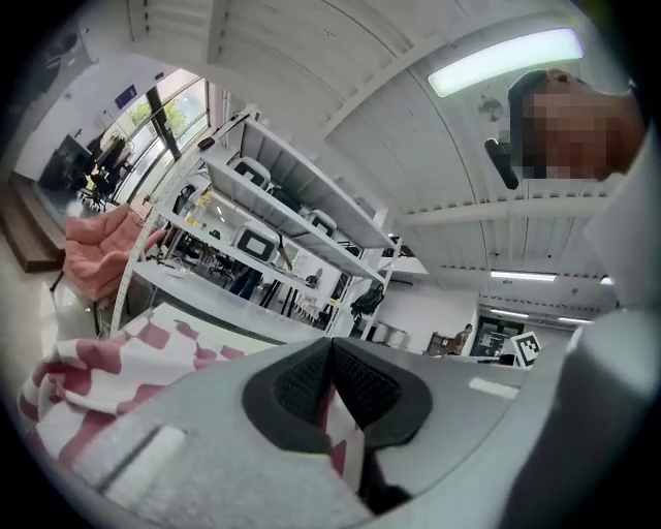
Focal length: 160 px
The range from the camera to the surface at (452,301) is 3.948 meters.
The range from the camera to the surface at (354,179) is 2.117 meters.
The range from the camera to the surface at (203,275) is 2.902 meters.
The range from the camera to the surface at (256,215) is 1.466 meters.
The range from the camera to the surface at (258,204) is 1.165 meters.
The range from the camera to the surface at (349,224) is 1.770 meters.
